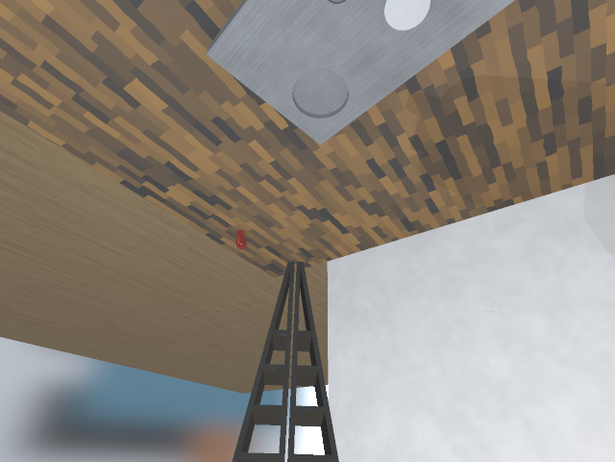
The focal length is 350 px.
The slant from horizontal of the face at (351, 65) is 0°.
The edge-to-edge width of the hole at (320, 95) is 4.9 cm.
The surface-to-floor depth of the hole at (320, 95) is 0.6 cm.
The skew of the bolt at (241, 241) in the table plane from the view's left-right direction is 86°.
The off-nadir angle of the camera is 56°.
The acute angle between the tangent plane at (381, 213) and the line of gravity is 90°.
